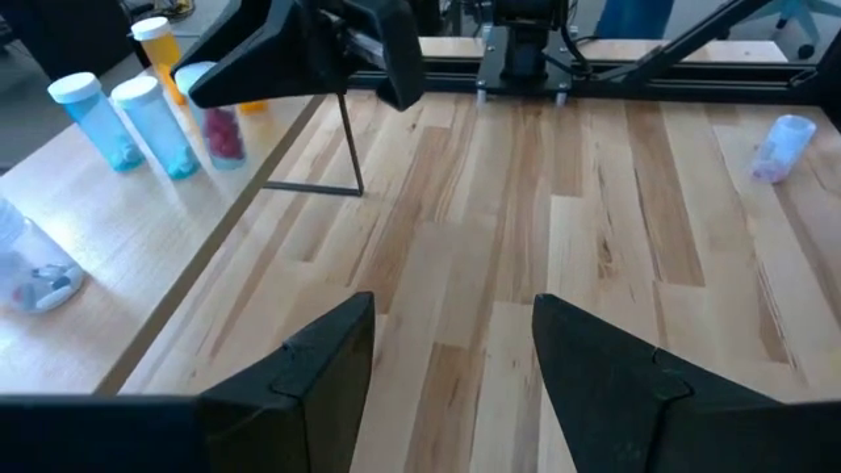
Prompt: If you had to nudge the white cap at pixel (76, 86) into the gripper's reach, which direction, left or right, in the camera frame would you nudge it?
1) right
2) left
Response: 1)

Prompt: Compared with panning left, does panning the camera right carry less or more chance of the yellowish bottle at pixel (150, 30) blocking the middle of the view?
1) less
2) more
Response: 1)

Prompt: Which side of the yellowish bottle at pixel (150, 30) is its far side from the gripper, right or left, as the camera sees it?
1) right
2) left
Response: 2)

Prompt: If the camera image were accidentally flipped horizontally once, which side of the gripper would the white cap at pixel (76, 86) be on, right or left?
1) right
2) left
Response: 1)

